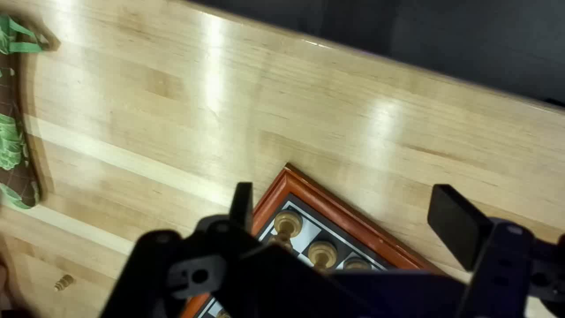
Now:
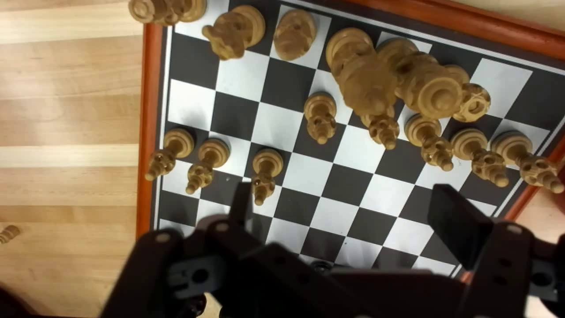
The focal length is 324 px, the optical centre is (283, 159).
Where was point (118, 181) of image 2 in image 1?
hidden
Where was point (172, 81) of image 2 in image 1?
hidden
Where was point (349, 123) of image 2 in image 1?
out of view
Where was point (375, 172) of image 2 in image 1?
out of view
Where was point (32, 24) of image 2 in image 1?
[170, 174]
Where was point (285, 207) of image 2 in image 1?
out of view
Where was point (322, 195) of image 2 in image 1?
out of view
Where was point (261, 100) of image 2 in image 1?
hidden
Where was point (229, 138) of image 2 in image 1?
hidden
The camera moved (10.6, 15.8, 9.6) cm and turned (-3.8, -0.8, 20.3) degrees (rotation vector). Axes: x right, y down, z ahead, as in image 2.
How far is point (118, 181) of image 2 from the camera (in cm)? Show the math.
In image 1: hidden, so can't triangulate
Estimated depth ≈ 36.2 cm
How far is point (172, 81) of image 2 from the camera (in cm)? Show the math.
In image 1: hidden, so can't triangulate
Estimated depth ≈ 28.4 cm
